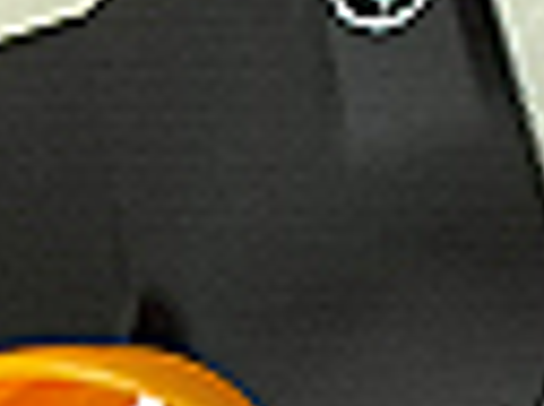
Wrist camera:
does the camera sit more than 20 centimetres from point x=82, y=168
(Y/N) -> Y
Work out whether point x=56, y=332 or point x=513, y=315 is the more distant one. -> point x=56, y=332
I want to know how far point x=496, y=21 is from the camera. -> about 43.1 centimetres
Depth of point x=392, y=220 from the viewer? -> about 41.7 centimetres
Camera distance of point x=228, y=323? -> about 42.1 centimetres
